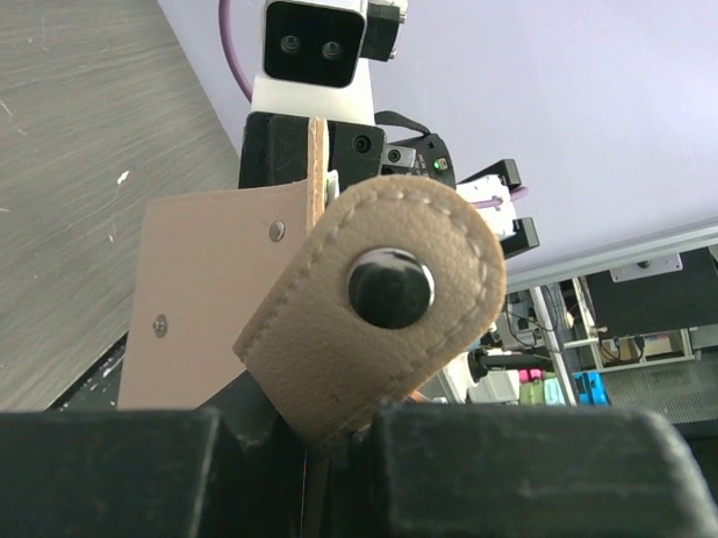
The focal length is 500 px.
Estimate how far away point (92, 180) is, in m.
0.588
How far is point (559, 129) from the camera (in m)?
0.753
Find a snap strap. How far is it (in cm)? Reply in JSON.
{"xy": [389, 288], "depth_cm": 6.4}
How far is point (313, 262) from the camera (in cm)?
6.7
